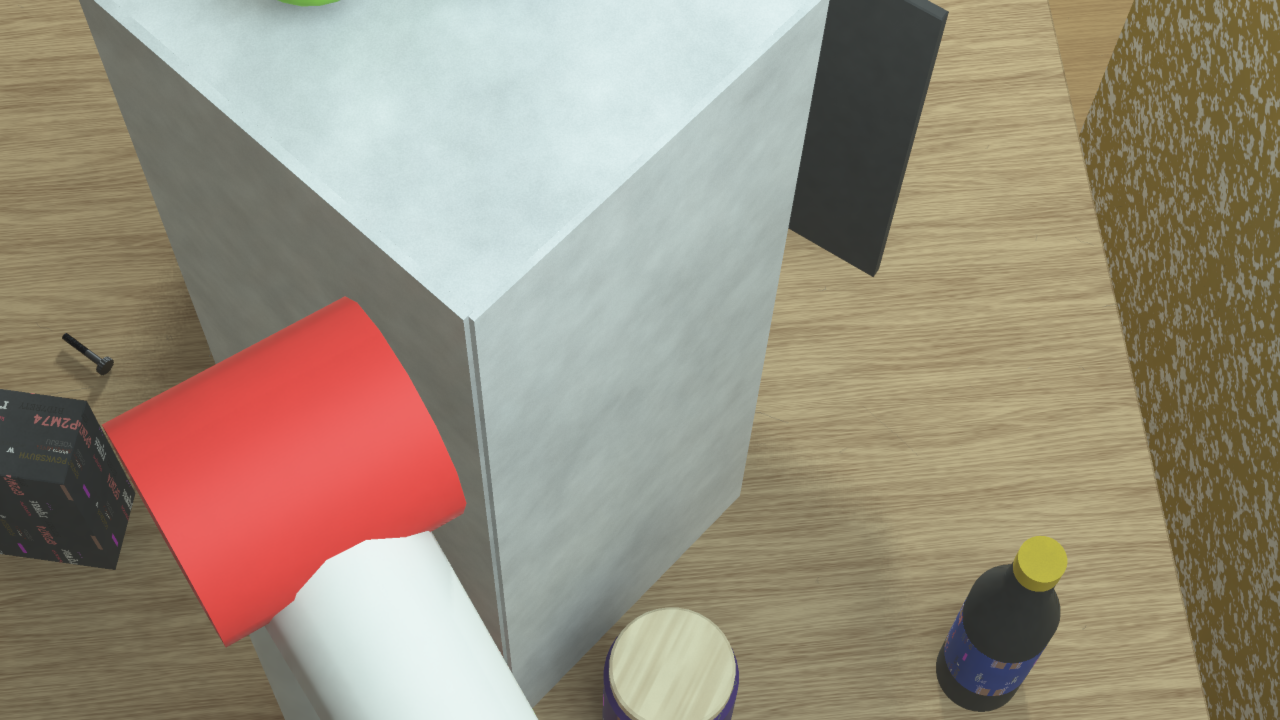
(1) Which is farther from the spot the photo was taken from, the bolt at pixel (100, 362) or the bottle at pixel (1003, 627)?
Solution: The bolt.
(2) Say whether the jar at pixel (670, 669) is located less than 2.9 meters from the camera that shot this. (Y/N)
Solution: Y.
(3) Estimate how far from the lens the point at (643, 565) is. Use m.
Solution: 1.4 meters.
